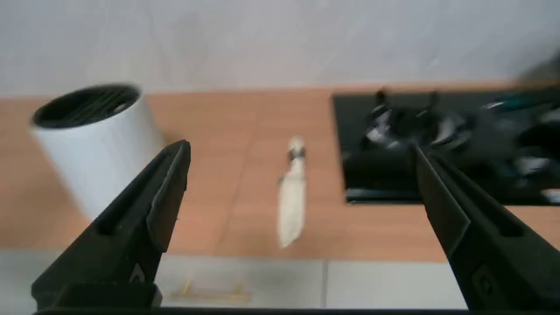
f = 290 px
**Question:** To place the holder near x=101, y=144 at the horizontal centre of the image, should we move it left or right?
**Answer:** Right

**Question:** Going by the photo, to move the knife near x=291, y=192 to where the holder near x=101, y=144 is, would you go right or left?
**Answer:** Left

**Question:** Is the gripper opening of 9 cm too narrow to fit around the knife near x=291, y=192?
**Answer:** No

